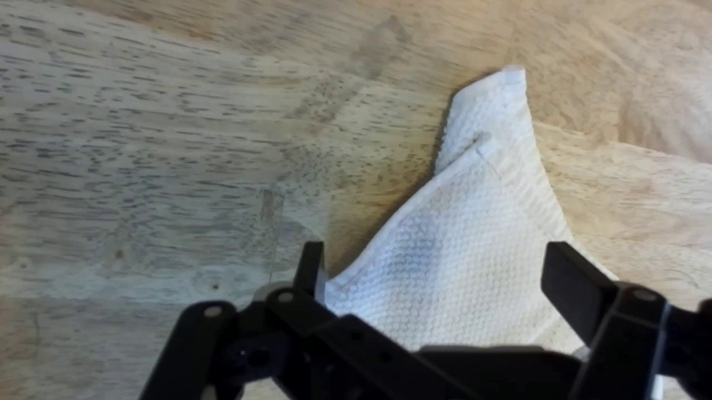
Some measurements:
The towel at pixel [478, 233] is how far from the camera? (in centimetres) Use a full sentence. The towel at pixel [478, 233] has a depth from the camera of 24.1 cm.
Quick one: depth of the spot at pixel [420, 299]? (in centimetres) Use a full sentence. In camera coordinates, the spot at pixel [420, 299] has a depth of 24.2 cm.
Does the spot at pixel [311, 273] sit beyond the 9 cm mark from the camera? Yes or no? Yes
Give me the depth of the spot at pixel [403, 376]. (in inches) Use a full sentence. The range from the camera to the spot at pixel [403, 376] is 3.1 in.
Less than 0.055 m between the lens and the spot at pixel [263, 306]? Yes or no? No
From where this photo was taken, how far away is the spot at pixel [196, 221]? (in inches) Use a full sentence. The spot at pixel [196, 221] appears at a camera distance of 7.8 in.
